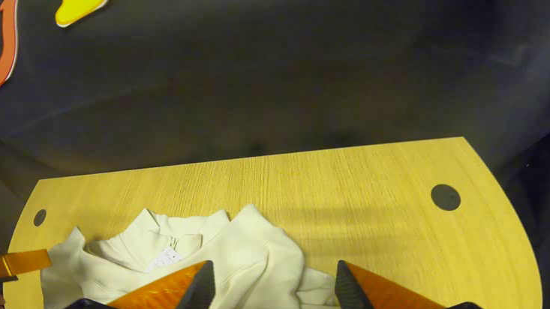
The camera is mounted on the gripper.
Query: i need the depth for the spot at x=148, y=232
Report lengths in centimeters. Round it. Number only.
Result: 32
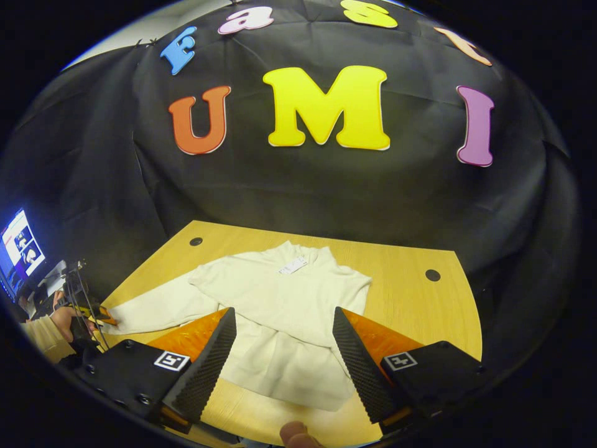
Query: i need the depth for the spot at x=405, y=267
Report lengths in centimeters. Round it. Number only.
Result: 59
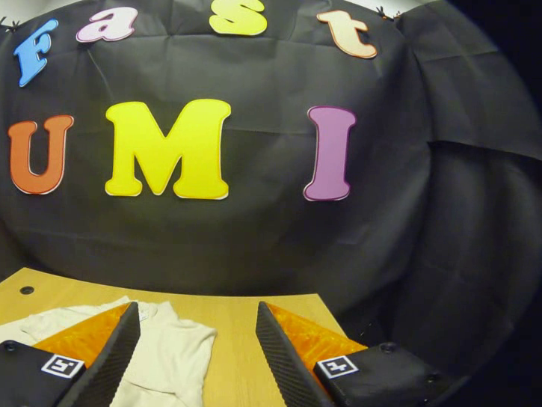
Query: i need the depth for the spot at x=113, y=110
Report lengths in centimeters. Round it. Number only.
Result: 56
